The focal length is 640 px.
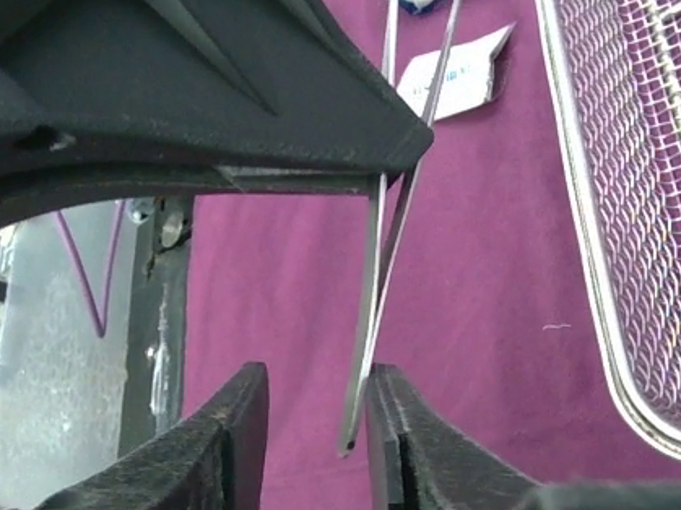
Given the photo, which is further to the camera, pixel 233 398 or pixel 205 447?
pixel 233 398

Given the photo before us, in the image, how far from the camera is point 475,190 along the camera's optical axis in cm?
30.4

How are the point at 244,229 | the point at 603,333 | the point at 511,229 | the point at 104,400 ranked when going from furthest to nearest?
the point at 104,400
the point at 244,229
the point at 511,229
the point at 603,333

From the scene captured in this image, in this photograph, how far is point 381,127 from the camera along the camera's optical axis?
14.1 cm

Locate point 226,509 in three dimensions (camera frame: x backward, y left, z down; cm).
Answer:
(-8.6, 1.6, 3.5)

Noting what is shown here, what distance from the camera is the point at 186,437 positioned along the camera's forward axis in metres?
0.096

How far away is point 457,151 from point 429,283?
6.7cm

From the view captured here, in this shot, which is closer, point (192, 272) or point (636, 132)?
point (636, 132)

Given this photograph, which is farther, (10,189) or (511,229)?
(511,229)

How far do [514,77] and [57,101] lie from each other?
0.236m

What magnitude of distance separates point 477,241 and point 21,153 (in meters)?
0.217

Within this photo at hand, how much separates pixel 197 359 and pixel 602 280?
329mm

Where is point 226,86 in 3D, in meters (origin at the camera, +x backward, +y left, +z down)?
(-0.131, 0.023, -0.034)

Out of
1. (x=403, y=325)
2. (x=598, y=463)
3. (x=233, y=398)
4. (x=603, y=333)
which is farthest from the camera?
(x=403, y=325)

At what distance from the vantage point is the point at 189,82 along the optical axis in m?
0.128

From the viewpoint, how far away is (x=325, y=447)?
1.077 ft

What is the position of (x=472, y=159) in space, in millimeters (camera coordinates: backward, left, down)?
(-311, -63, -45)

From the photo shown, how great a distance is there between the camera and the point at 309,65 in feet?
0.453

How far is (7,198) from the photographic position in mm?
132

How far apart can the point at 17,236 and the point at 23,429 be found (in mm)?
327

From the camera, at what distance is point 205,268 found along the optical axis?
47.4 cm

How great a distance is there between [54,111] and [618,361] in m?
0.141

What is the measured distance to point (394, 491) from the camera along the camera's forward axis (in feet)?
0.257
